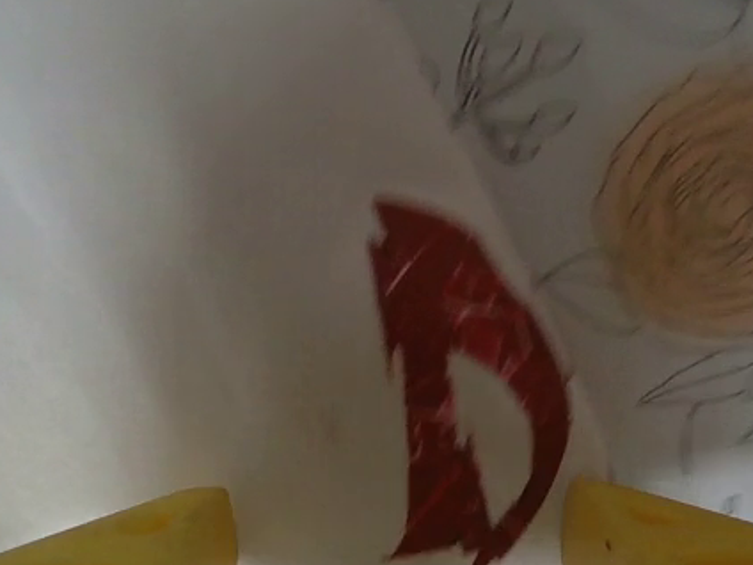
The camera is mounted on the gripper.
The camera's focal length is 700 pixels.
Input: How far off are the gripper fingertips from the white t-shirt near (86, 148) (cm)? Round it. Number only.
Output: 7
